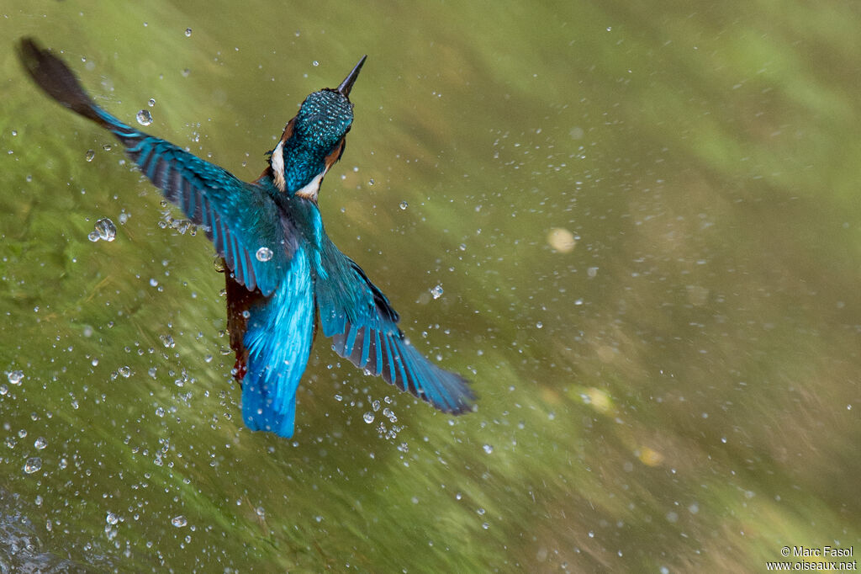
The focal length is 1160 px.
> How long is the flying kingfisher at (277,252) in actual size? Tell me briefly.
Best guess, 230 millimetres.
